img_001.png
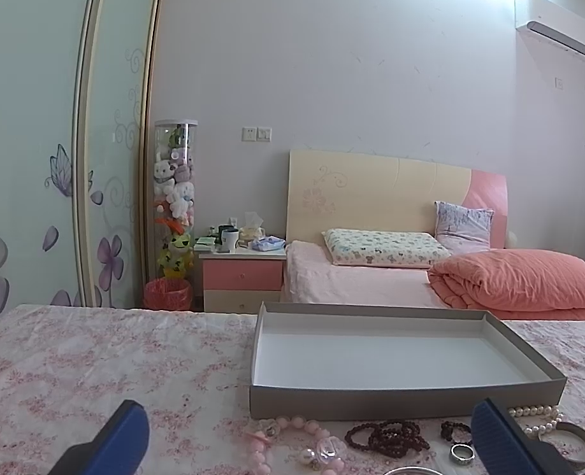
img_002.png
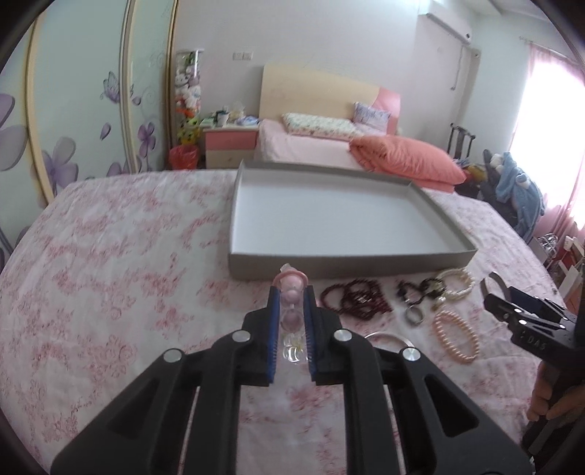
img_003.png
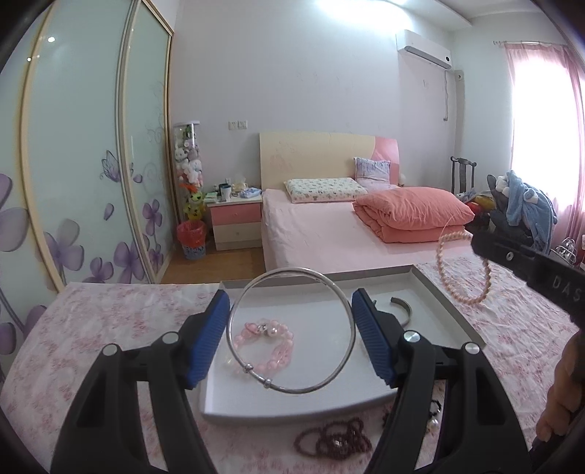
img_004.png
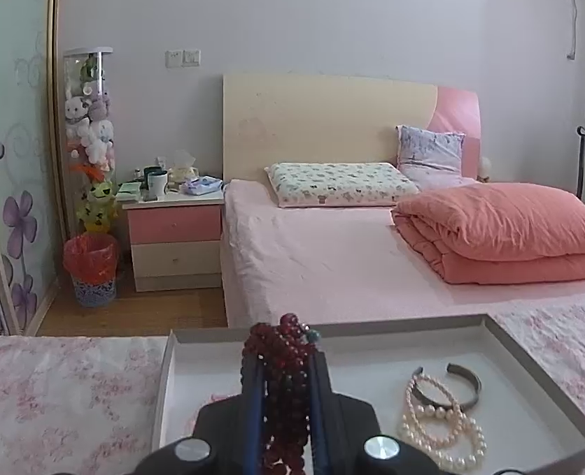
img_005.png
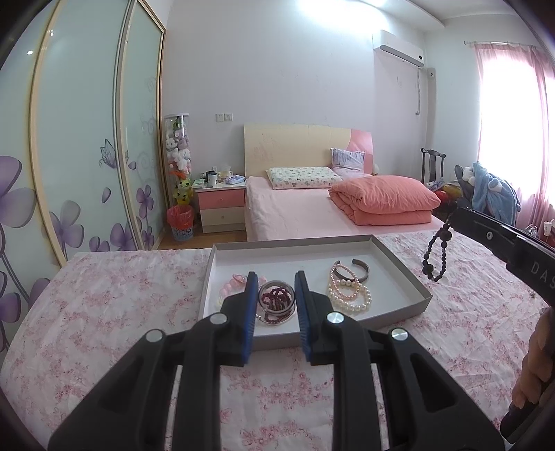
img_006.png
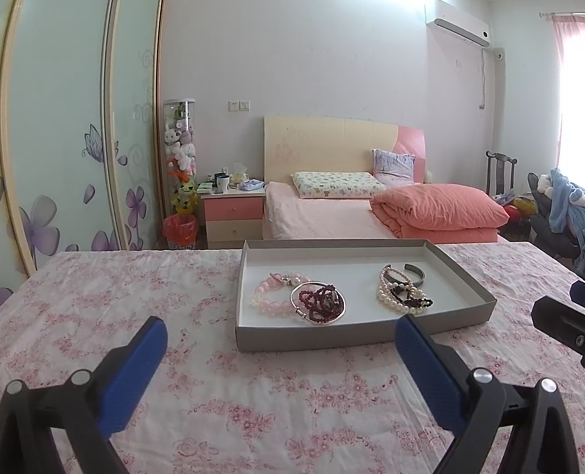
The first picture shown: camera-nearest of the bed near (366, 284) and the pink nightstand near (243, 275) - The bed.
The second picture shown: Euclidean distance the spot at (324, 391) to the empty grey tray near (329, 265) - 0.1 metres.
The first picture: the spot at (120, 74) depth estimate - 1.7 metres.
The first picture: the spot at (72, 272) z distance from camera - 1.4 metres.
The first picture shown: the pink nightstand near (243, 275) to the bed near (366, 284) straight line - 0.7 metres.
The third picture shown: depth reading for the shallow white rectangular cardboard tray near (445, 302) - 0.3 metres.
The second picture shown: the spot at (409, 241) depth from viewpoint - 0.3 metres.
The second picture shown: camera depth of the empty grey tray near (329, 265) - 0.2 metres.
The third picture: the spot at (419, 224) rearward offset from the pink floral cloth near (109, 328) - 0.8 metres.
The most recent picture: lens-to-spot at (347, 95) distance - 2.1 metres.
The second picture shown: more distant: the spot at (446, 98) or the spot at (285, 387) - The spot at (446, 98).
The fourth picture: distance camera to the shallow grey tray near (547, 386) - 0.3 metres.
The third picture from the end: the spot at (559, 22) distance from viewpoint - 2.3 metres.
